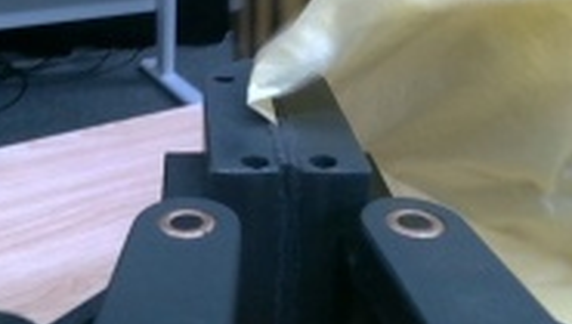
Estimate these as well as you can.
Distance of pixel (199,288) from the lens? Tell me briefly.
Depth: 6.4 cm.
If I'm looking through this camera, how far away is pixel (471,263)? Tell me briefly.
Looks like 7.1 cm.
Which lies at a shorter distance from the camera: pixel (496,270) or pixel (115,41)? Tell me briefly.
Closer: pixel (496,270)
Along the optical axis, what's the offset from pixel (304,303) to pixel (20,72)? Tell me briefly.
by 192.1 cm
